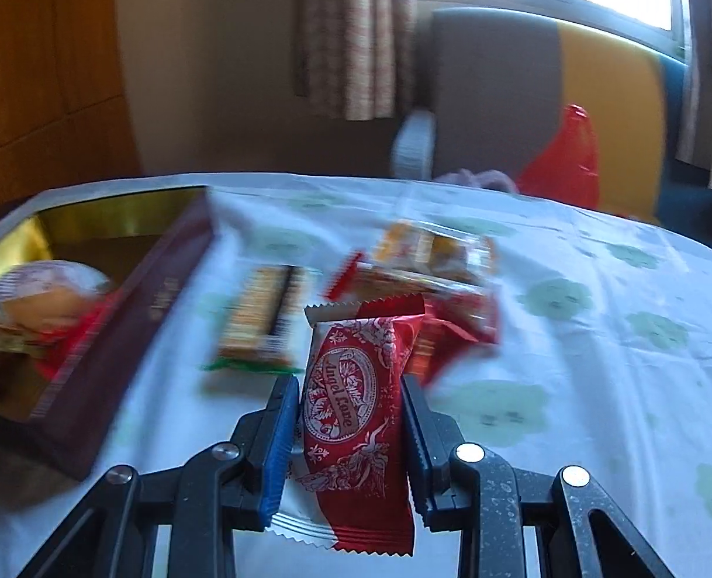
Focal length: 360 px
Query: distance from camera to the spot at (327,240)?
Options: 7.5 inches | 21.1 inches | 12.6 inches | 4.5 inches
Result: 12.6 inches
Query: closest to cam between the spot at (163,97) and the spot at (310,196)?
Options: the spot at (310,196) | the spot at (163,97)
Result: the spot at (310,196)
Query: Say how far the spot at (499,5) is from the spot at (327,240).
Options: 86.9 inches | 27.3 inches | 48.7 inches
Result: 48.7 inches
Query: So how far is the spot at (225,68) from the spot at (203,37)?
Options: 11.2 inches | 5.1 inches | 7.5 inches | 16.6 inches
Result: 7.5 inches
